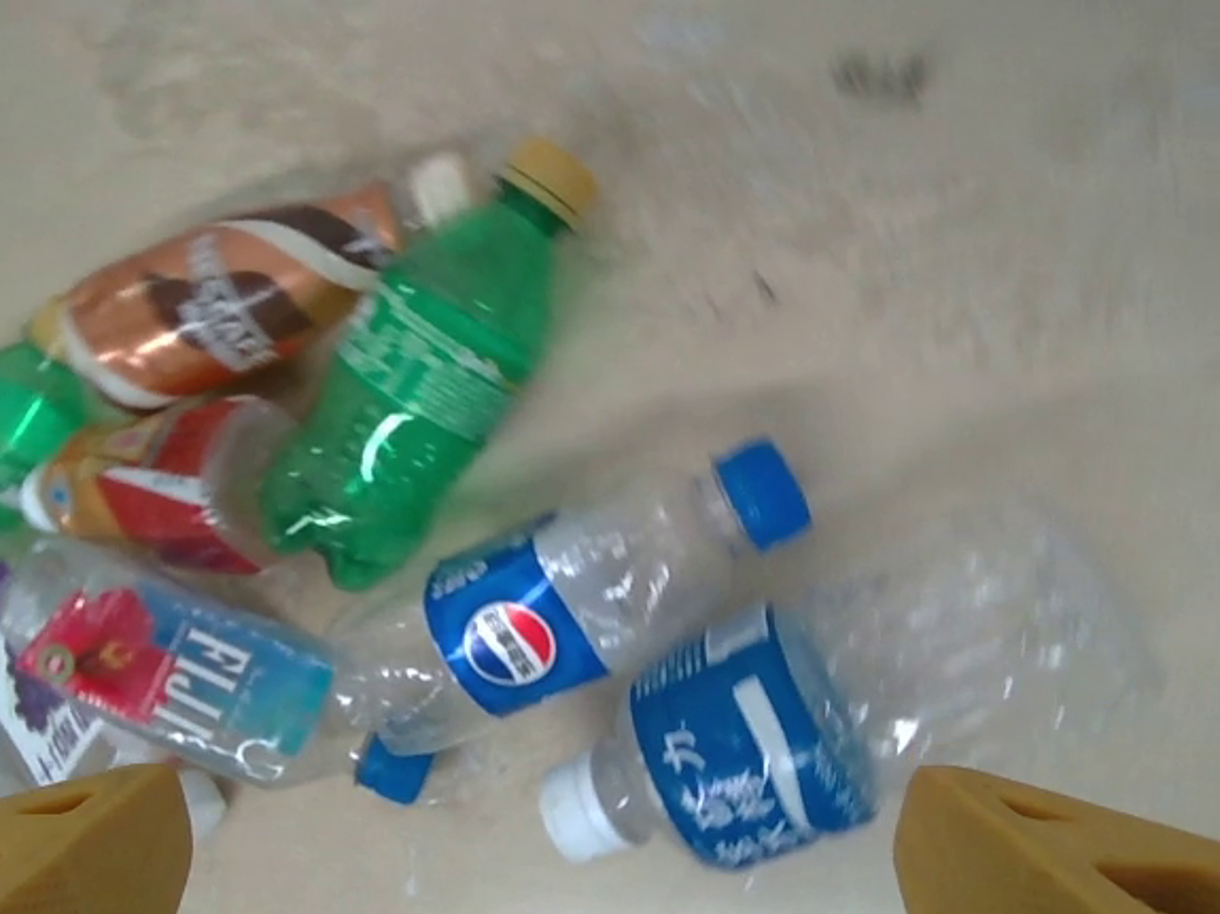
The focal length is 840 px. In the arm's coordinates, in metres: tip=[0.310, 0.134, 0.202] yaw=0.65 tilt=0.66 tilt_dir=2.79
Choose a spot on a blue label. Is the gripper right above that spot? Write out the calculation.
Blue label: at (756, 783)
Spot straight below the gripper: (745, 672)
Gap right in the image ≈ 0.003 m
Gap up in the image ≈ -0.027 m
Image right, in the arm's axes = (cos(yaw), sin(yaw)) = (cos(0.65), sin(0.65)) = (0.796, 0.605)
Image up, in the arm's axes = (-sin(yaw), cos(yaw)) = (-0.605, 0.796)
Move = gap right · image right + gap up · image up = 0.003 · (0.796, 0.605) + (-0.027) · (-0.605, 0.796) = (0.019, -0.020) m
Target = tip + move = (0.310, 0.134) + (0.019, -0.020) = (0.329, 0.114) m
Distance to move = √(0.019² + (-0.020)²) = 0.028 m
Lined up (within 0.02 m)? 0.028 ≥ 0.02, so no
